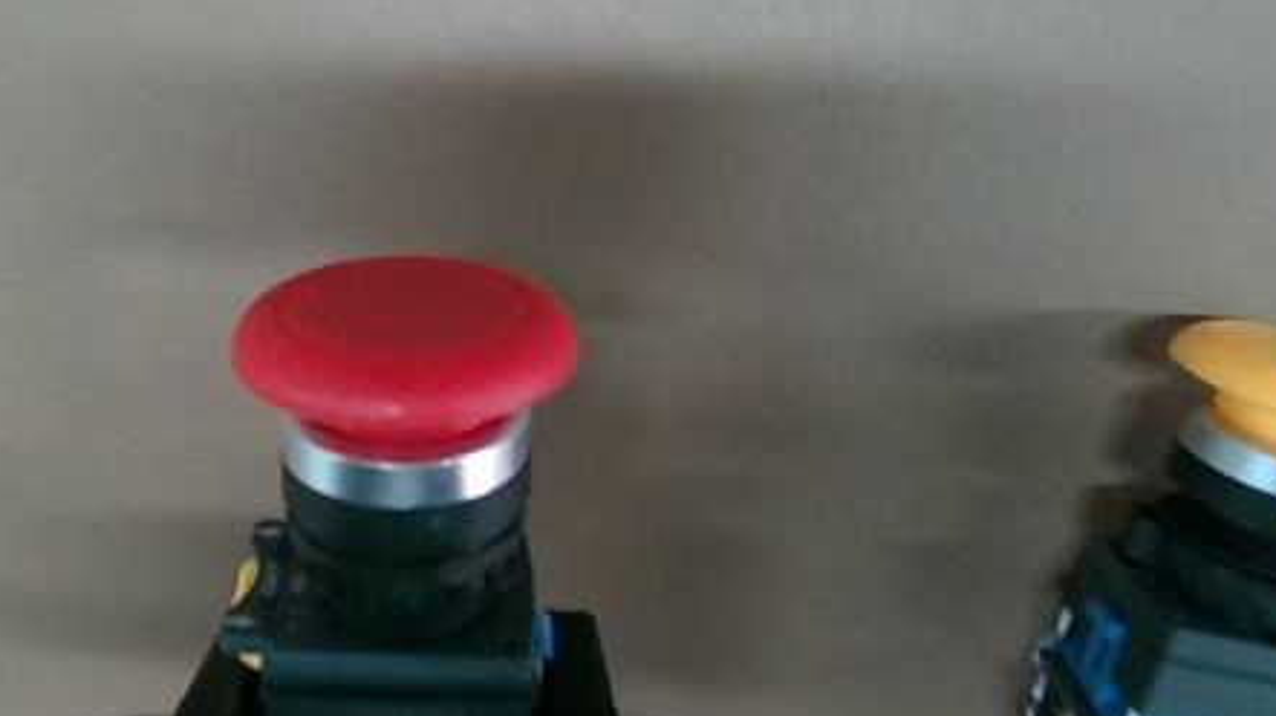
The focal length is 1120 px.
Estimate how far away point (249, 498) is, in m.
0.20
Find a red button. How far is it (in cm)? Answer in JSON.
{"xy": [411, 347], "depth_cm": 12.5}
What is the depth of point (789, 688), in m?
0.20
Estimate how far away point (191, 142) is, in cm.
18.5
